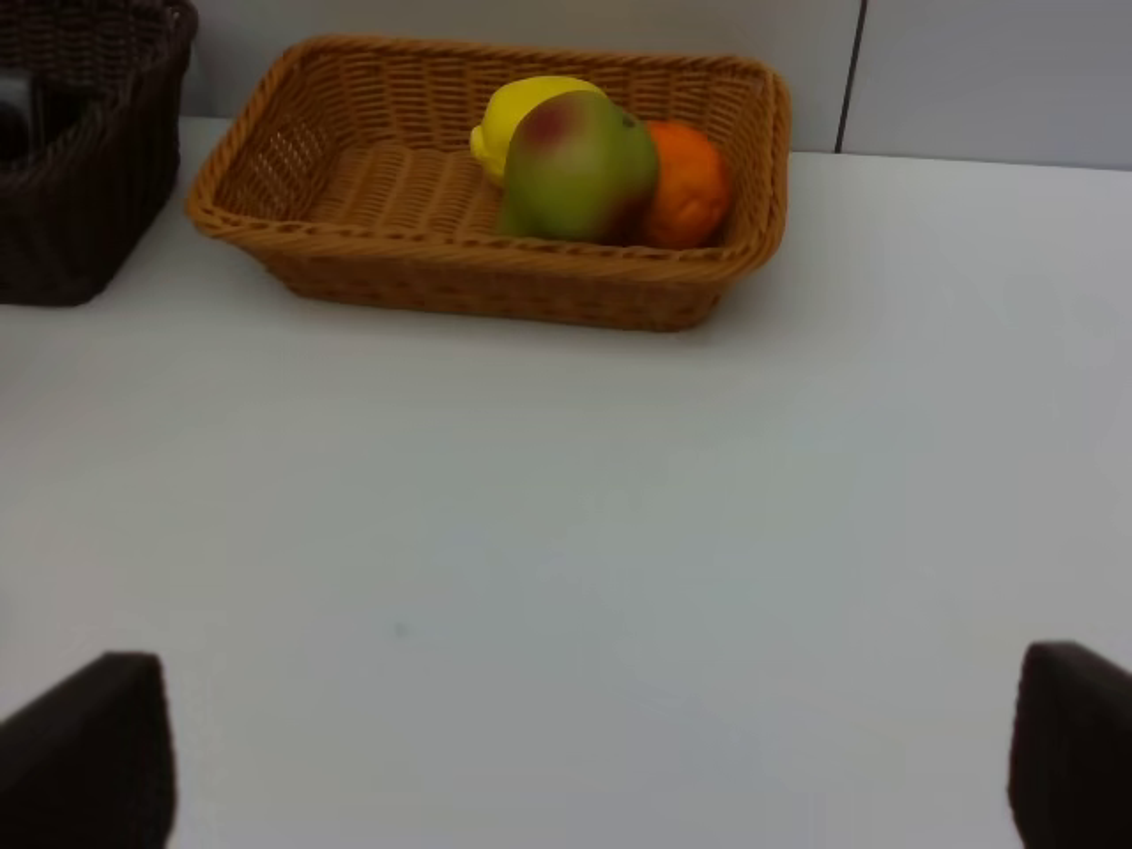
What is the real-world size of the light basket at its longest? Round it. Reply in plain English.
The real-world length of the light basket comes to approximately 30 cm.
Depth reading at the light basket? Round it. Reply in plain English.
From where the picture was taken, the light basket is about 55 cm away.
